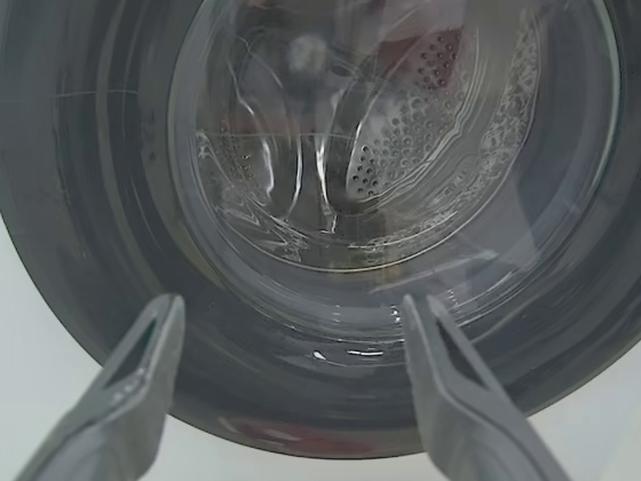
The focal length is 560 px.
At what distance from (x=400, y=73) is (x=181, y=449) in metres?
0.335

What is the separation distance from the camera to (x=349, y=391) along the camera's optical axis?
0.431 metres

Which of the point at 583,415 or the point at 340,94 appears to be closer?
the point at 340,94

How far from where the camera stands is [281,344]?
0.412 meters

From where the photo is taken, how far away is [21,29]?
279 millimetres

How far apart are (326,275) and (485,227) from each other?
0.134 m

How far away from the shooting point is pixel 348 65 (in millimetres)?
378

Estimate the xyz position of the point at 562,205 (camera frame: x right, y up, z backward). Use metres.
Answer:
(0.182, 0.025, -0.434)

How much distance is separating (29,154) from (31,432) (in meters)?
0.235

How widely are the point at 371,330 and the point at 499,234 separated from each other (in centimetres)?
12.8

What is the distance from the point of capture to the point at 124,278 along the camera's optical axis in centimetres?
35.2

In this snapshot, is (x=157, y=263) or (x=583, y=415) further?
(x=583, y=415)

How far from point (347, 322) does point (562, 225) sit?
0.586ft

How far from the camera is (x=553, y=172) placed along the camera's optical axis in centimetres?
43.2

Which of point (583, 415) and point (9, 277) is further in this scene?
point (583, 415)

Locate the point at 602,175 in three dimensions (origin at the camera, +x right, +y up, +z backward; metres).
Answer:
(0.202, 0.045, -0.415)

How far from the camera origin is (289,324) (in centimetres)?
41.5

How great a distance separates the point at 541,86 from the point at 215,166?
0.229 meters

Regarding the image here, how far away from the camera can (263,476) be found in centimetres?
48.5

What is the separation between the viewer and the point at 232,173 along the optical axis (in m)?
0.387

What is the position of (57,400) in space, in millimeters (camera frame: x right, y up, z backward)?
(-198, -121, -403)
